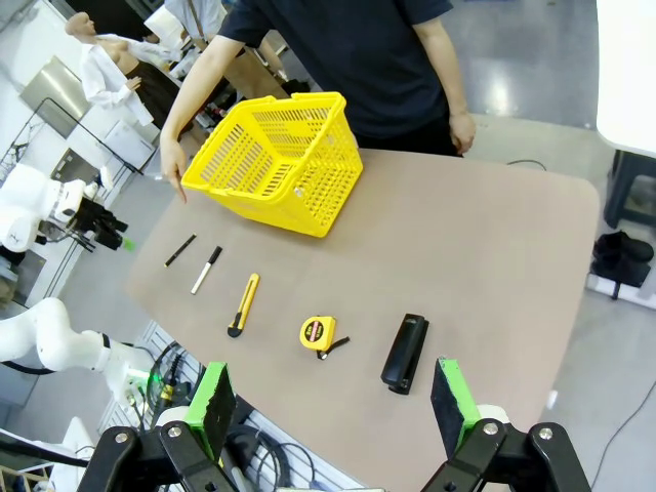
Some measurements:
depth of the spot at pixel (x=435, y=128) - 93.3 cm
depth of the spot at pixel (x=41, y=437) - 253.9 cm
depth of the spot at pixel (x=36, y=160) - 301.7 cm
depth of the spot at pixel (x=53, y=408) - 261.3 cm
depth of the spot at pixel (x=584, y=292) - 118.7 cm
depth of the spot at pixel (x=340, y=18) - 68.9 cm
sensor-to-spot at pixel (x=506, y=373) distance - 46.9 cm
